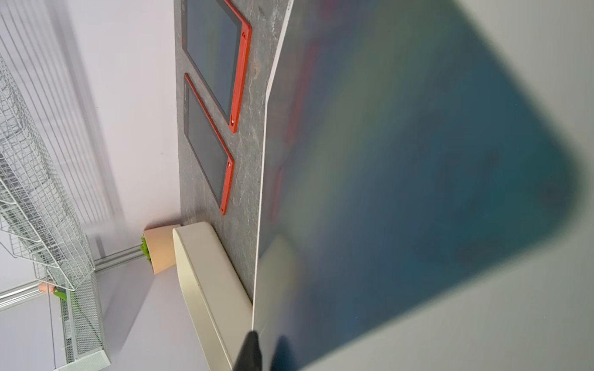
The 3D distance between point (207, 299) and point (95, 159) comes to 42 centimeters.
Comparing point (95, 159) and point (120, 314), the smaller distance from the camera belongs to point (95, 159).
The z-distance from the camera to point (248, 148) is 38 centimeters.
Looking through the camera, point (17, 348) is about 73 centimeters away.
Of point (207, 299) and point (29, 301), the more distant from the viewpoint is point (29, 301).
